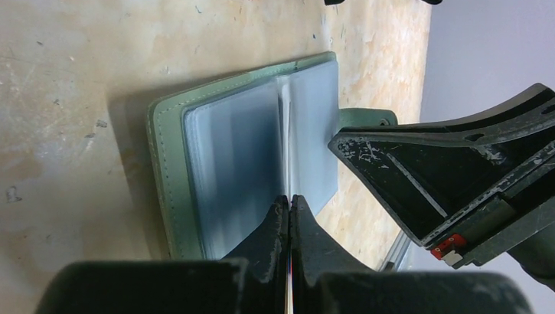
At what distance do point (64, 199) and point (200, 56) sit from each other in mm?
68

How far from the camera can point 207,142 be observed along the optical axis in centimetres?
12.7

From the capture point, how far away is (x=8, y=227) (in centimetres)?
8.4

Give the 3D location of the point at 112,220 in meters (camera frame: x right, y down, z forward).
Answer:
(-0.053, 0.021, 0.108)

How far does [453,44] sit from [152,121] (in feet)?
1.92

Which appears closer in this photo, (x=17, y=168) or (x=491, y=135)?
(x=17, y=168)

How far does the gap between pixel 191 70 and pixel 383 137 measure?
0.12m

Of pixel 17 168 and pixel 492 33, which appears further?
pixel 492 33

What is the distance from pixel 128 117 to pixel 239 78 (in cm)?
5.2

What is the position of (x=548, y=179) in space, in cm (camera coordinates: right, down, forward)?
(12.9, 1.1, 15.1)

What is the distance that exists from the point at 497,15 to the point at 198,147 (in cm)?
58.1

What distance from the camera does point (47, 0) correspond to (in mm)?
84

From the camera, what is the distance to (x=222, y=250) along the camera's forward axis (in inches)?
5.66

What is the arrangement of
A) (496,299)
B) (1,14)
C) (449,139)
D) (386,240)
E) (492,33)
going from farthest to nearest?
(492,33) → (386,240) → (449,139) → (1,14) → (496,299)

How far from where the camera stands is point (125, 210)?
111 mm

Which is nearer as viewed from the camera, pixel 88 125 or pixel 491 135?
pixel 88 125

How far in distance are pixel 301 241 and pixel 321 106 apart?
0.13 meters

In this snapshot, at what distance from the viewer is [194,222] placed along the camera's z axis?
12.9 centimetres

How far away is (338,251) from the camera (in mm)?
84

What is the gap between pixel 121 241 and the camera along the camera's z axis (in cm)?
11.2

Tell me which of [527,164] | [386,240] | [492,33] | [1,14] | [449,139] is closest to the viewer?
[1,14]

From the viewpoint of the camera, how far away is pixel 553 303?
580 millimetres

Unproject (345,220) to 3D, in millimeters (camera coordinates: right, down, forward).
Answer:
(64, 59, 307)
